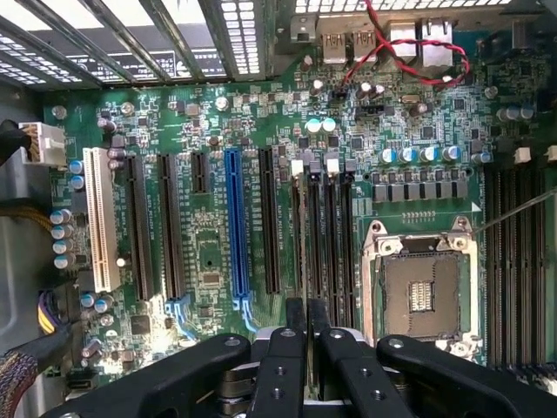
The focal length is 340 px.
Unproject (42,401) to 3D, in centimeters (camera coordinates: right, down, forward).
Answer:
(-14.7, 11.8, 21.1)

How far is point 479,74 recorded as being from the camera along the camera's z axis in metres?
0.218

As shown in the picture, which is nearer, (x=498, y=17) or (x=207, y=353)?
(x=207, y=353)

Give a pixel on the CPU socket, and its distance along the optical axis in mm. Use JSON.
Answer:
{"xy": [422, 292], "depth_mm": 224}

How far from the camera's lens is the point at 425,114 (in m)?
0.218

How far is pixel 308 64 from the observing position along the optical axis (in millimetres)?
204

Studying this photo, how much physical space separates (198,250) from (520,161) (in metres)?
0.204

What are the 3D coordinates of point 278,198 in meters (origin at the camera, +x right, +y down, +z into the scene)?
(0.001, -0.010, 0.219)

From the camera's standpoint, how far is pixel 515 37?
0.193 m

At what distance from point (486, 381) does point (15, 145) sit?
0.202 metres

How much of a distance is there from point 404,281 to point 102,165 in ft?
0.662

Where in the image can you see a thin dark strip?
[306, 306]

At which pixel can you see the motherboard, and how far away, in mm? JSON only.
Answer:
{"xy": [209, 261], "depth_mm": 220}

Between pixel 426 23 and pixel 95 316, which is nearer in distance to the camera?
pixel 426 23

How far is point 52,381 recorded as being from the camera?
211 millimetres

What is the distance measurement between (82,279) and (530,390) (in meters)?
0.226

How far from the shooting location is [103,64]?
181mm

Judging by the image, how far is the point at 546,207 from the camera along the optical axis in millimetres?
224

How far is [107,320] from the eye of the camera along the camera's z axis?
21.9 centimetres

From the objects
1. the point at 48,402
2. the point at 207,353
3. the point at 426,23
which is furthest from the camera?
the point at 48,402
